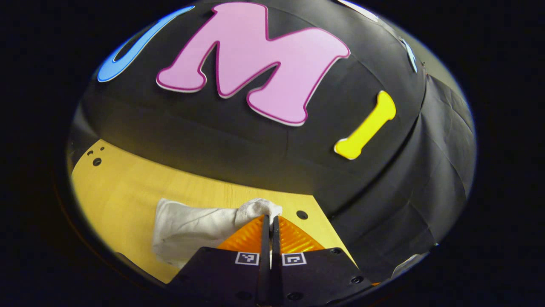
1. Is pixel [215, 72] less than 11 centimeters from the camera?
no
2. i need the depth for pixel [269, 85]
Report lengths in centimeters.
About 25.1 centimeters from the camera.
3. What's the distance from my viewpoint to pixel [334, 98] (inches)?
It's roughly 11.6 inches from the lens.
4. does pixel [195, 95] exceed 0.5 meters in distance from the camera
no
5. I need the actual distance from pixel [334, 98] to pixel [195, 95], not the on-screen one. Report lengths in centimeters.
Just about 32.7 centimeters.
